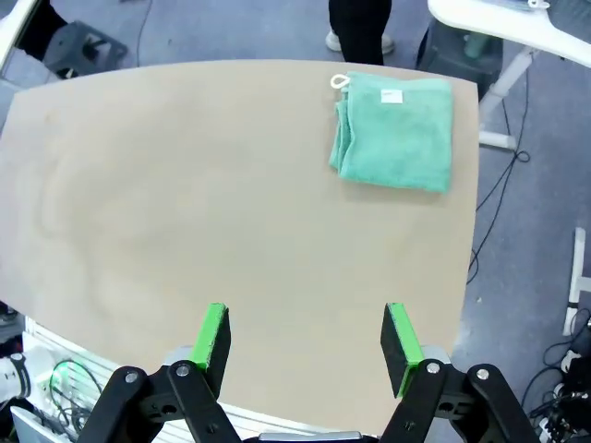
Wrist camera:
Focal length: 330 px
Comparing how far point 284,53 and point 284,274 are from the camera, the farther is point 284,53.
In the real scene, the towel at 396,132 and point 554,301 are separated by 1340 mm, point to point.
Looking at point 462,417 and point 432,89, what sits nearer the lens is point 462,417.
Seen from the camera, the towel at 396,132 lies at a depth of 459 mm.
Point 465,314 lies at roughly 1260 mm from the camera.
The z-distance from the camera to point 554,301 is 1176 mm.
